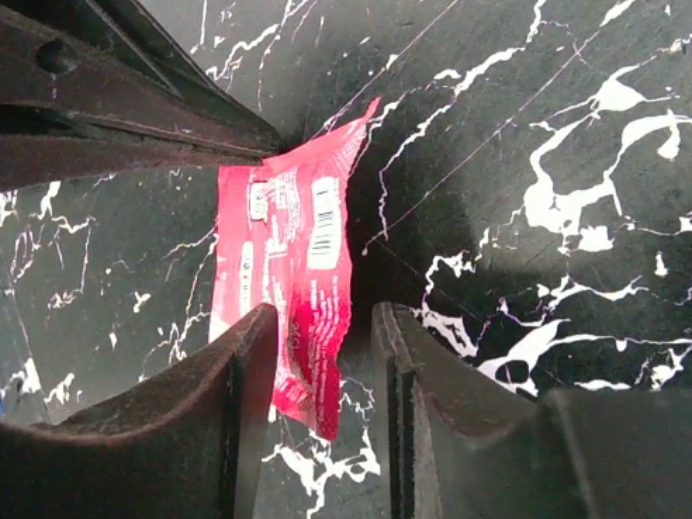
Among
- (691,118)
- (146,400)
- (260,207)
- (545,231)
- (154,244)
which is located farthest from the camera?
(154,244)

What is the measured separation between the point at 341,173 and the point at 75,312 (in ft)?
0.762

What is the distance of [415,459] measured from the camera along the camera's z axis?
0.070m

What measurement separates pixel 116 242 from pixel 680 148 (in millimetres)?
240

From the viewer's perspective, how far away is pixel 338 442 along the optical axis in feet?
0.622

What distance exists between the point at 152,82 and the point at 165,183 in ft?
0.326

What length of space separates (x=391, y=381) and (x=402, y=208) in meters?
0.078

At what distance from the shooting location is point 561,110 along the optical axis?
135 millimetres

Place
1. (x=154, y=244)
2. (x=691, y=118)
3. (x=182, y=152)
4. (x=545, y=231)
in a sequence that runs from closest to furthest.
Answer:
(x=691, y=118) → (x=545, y=231) → (x=182, y=152) → (x=154, y=244)

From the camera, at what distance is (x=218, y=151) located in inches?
6.82

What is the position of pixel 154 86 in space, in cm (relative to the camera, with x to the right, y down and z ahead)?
(-5.1, -4.6, 14.7)

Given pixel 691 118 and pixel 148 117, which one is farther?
pixel 148 117

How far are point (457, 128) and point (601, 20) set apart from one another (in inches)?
1.72

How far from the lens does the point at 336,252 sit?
0.129 metres

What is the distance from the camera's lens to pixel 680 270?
0.122 metres

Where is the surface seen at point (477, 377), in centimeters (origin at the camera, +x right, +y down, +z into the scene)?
(2.2, 1.9, 9.1)

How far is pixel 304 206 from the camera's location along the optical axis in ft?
0.474

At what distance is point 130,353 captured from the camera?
270 mm

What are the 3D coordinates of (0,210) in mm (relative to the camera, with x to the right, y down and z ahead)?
(-224, -32, 359)

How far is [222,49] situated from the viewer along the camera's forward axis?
0.212 metres

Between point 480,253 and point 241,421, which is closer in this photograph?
point 241,421
